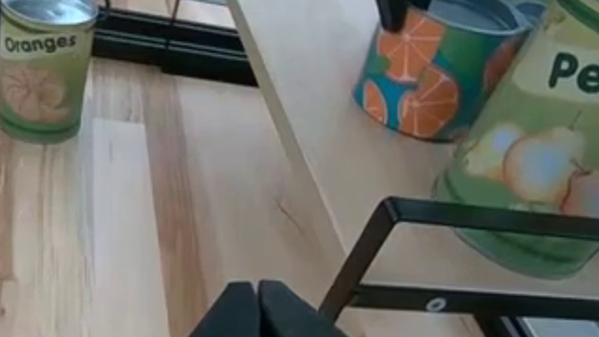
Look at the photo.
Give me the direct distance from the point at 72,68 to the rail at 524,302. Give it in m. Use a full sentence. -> Taking depth into account, the point at 72,68 and the rail at 524,302 are 0.323 m apart.
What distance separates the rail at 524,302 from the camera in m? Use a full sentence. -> The distance between the lens and the rail at 524,302 is 0.242 m.
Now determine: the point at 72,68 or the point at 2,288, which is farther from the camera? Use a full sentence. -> Of the pair the point at 72,68 and the point at 2,288, the one farther out is the point at 72,68.
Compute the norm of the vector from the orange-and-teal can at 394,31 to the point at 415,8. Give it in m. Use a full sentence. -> The direct distance between the orange-and-teal can at 394,31 and the point at 415,8 works out to 0.014 m.
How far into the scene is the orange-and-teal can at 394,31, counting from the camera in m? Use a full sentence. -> The orange-and-teal can at 394,31 appears at a camera distance of 0.296 m.
